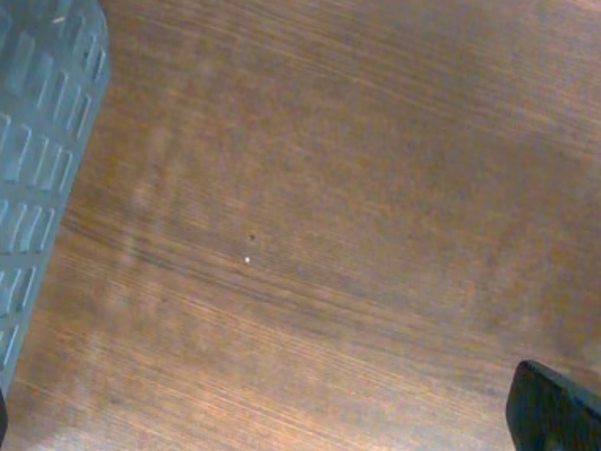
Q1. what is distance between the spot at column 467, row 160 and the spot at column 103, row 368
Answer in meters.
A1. Approximately 0.288 meters.

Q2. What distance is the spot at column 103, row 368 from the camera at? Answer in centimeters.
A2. Approximately 34.3 centimeters.

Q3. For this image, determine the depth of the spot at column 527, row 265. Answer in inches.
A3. Approximately 14.0 inches.

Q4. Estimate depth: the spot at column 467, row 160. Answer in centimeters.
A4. Approximately 36.1 centimeters.

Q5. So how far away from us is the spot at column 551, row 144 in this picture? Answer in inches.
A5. Approximately 14.3 inches.

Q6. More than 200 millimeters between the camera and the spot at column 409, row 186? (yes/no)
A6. Yes.

